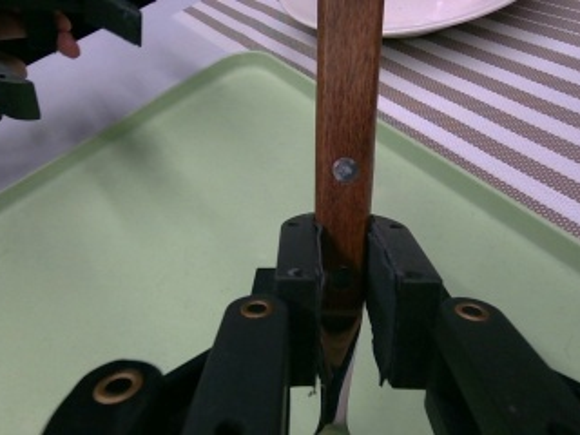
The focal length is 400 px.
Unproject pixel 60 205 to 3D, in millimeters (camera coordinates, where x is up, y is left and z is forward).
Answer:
(8, 160, 280)

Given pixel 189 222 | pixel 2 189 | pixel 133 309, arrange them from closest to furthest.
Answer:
pixel 133 309 → pixel 189 222 → pixel 2 189

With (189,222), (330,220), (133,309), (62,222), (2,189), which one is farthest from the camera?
(2,189)

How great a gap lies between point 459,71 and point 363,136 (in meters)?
0.224

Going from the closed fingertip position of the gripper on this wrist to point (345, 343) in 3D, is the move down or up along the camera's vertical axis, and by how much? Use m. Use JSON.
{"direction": "down", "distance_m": 0.023}

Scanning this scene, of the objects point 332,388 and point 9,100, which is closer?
point 332,388

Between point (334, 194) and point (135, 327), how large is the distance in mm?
162

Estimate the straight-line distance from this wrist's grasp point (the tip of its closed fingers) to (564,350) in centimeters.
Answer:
11.3

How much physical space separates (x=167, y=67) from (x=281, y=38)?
0.109 m

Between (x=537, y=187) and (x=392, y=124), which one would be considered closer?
(x=537, y=187)

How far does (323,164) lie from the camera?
0.287 ft

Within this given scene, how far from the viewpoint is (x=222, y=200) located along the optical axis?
246 millimetres

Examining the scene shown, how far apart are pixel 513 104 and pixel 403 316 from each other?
0.724 ft

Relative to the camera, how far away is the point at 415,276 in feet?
0.231

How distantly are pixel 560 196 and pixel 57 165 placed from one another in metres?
0.327

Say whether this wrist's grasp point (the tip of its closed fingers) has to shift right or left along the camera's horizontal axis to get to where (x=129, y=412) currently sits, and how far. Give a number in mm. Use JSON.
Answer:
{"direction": "left", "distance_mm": 33}

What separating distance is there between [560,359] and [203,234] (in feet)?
0.599

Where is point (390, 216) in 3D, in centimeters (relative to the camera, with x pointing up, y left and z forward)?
(0.0, -5.3, 20.7)

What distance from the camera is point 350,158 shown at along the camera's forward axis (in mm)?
85

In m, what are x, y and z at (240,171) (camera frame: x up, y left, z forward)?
(0.030, 0.032, 0.257)

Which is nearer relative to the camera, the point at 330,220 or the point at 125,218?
the point at 330,220

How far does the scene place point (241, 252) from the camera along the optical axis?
218 millimetres

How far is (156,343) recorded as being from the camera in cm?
19.9

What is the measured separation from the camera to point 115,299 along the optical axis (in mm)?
221

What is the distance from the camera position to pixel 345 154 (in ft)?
0.279

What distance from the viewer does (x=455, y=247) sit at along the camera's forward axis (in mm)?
187

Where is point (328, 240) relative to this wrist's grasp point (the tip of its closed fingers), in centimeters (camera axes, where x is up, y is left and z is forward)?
(0.1, 0.4, -2.3)
